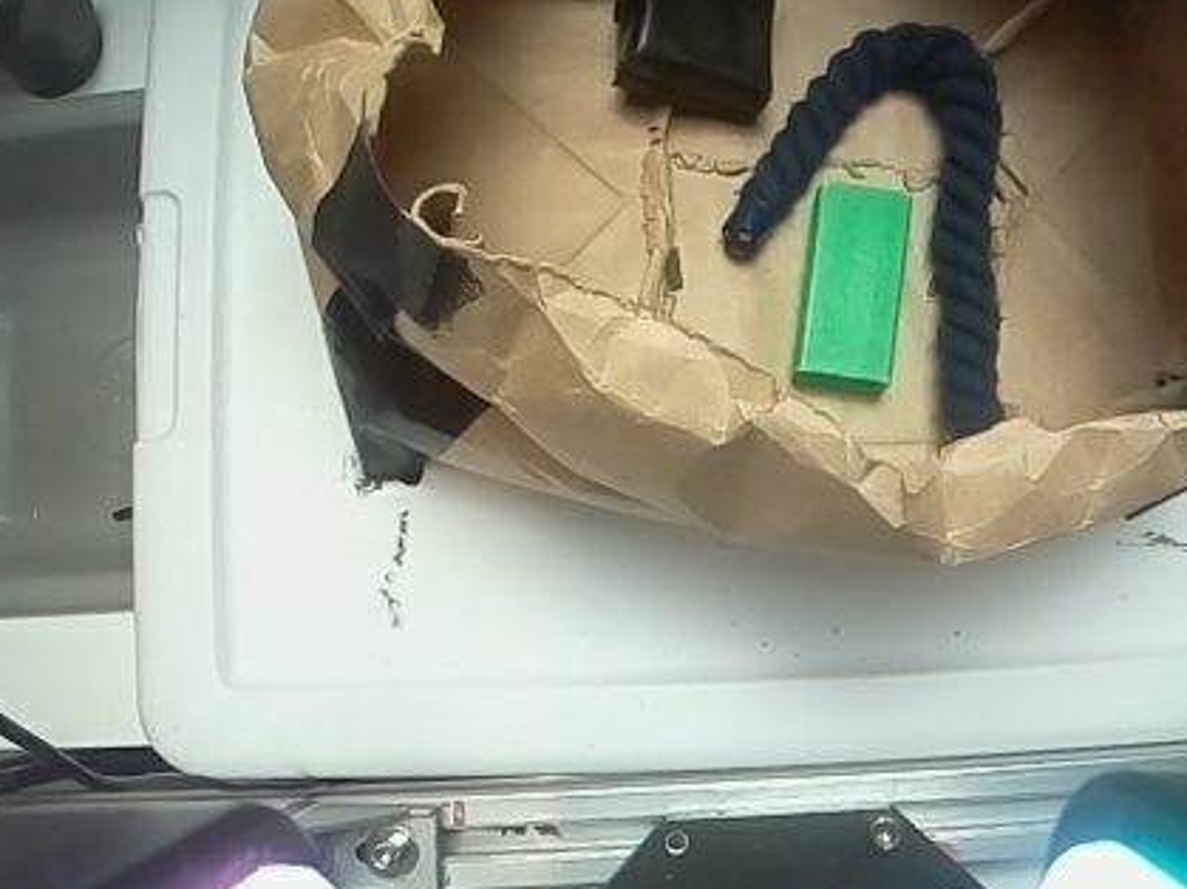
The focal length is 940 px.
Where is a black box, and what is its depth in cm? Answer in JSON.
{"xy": [701, 29], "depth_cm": 27.0}
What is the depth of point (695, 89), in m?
0.276
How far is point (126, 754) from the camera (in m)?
0.288
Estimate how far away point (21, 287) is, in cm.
31.1
